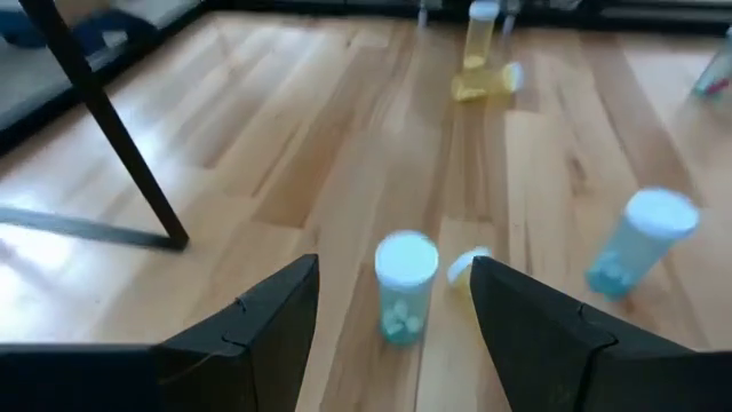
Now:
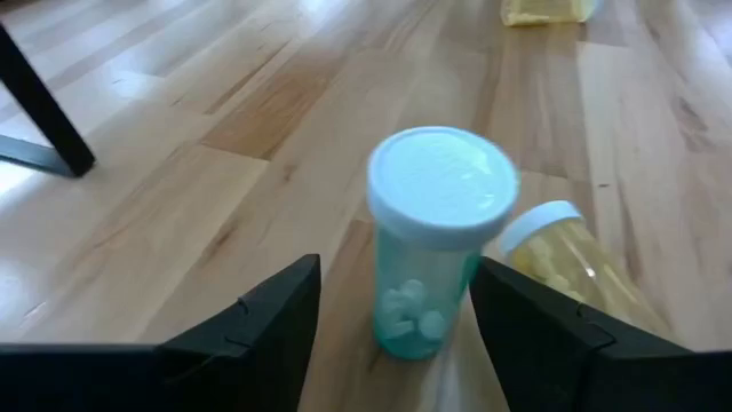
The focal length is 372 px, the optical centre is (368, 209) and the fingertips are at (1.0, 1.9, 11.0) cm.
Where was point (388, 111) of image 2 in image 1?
[375, 181]
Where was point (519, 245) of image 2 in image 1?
[457, 276]
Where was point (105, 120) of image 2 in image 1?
[184, 208]
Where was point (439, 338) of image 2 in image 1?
[417, 331]
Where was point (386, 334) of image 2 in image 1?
[388, 332]
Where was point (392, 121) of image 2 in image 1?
[379, 190]
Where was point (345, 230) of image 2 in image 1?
[358, 270]
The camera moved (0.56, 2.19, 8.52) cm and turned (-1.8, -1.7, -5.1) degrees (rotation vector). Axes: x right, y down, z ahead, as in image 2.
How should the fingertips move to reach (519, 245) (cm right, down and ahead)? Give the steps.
In image 1: (457, 276)
Lens distortion: small
Corrected for the turn = (457, 276) rotated by (1.8, 1.7, 5.1) degrees = (462, 273)
Disparity in x = 462 - 519 = -57 px
Pixels from centre = 462 - 368 = 94 px
Depth = (focal length * move right - pixels from centre * move ahead) / disparity = (372 * 0.56 - 94 * 8.52) / (-57) = (208.32 - 800.88) / (-57) = -592.56 / (-57) = 10.4 cm
Right of the camera = (x - centre x) * depth / focal length = (519 - 368) * 10.4 / 372 = 4.2 cm
Down from the camera = (y - centre y) * depth / focal length = (245 - 209) * 10.4 / 372 = 1.0 cm
From the fingertips = (right, down, depth) - fingertips = (4.2, 1.0, 10.4) - (1.0, 1.9, 11.0) = (3.2, -0.9, -0.6) cm
Would closing now pinch that exact spot? maybe
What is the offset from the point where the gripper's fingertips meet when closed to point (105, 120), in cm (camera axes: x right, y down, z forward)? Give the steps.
In image 1: (184, 208)
Lens distortion: small
Corrected for the turn = (184, 208) rotated by (1.8, 1.7, 5.1) degrees = (199, 181)
Disparity in x = 199 - 105 = 94 px
Pixels from centre = 199 - 368 = -169 px
Depth = (focal length * move right - pixels from centre * move ahead) / disparity = (372 * 0.56 - (-169) * 8.52) / 94 = (208.32 - (-1439.88)) / 94 = 1648.2 / 94 = 17.5 cm
Right of the camera ~ -12.5 cm
Down from the camera ~ -4.2 cm
From the fingertips = (right, down, depth) - fingertips = (-12.5, -4.2, 17.5) - (1.0, 1.9, 11.0) = (-13.5, -6.1, 6.5) cm
Would closing now pinch that exact spot? no
